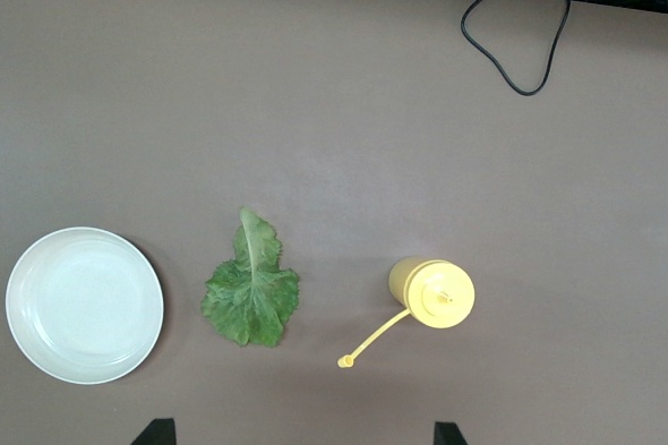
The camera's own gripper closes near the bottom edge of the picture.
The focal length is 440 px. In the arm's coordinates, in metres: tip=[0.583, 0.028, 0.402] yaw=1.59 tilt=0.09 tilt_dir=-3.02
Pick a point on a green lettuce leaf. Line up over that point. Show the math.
Green lettuce leaf: pixel (250, 300)
Spot straight below the gripper: (329, 310)
Offset right in the picture ≈ -0.099 m
Offset up in the picture ≈ 0.016 m
Picture right, in the arm's axes = (cos(yaw), sin(yaw)) = (cos(1.59), sin(1.59)) = (-0.019, 1.000)
Picture up, in the arm's axes = (-sin(yaw), cos(yaw)) = (-1.000, -0.019)
Move = offset right × picture right + offset up × picture up = -0.099 × (-0.019, 1.000) + 0.016 × (-1.000, -0.019) = (-0.014, -0.099) m
Goal = tip + move = (0.583, 0.028) + (-0.014, -0.099) = (0.569, -0.071) m
Length of the move = √((-0.014)² + (-0.099)²) = 0.100 m
Lined up before moving (within 0.02 m)? 0.100 ≥ 0.02, so no
